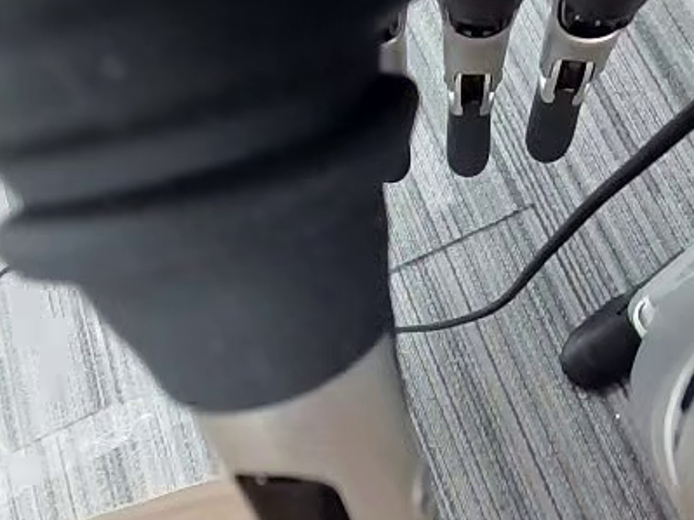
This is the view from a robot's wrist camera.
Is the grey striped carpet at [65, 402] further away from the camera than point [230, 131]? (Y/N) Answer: Y
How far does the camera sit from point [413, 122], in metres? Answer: ~0.068 m
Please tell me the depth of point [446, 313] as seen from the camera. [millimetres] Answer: ~616 mm
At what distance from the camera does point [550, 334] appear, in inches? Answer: ~22.0 in
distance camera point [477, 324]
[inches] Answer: ~23.5 in
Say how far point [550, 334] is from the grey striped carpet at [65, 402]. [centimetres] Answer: ~68.3 cm
